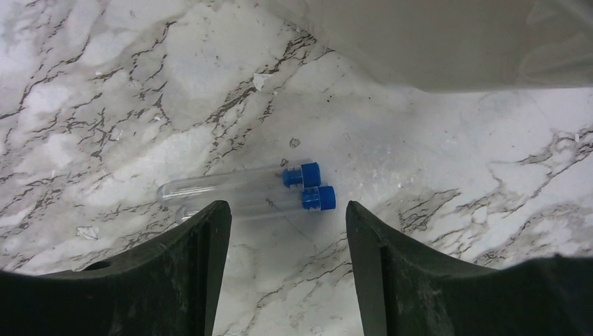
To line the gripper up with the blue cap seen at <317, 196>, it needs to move 0.6 inches right.
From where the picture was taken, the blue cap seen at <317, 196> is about 6.3 inches away.
